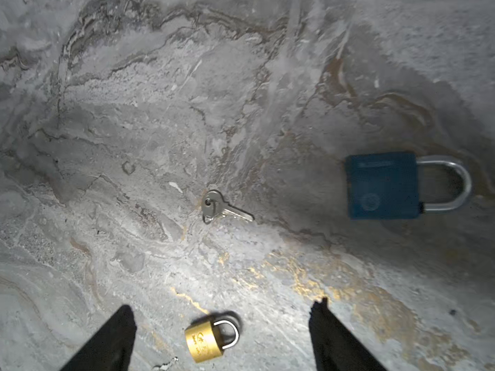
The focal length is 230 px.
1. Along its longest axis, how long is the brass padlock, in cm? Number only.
3.9
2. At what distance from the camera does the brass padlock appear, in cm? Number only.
17.7
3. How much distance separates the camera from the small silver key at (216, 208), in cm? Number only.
18.5
